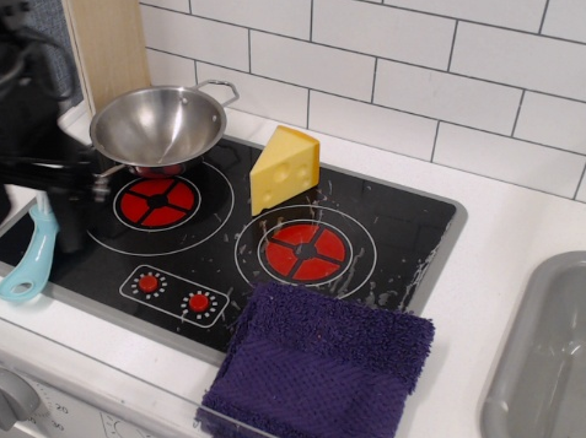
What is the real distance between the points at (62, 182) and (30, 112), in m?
0.039
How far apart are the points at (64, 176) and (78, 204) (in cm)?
1.8
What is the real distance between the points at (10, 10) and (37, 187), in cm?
9.7
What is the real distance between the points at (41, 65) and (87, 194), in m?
0.070
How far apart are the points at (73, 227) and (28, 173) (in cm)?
3.7
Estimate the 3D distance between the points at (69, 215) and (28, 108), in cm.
5.8
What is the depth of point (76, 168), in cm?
39.1
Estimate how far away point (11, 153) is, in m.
0.383
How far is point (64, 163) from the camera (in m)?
0.380
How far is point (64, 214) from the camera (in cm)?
39.9
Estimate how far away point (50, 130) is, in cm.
39.7
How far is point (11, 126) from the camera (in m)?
0.372
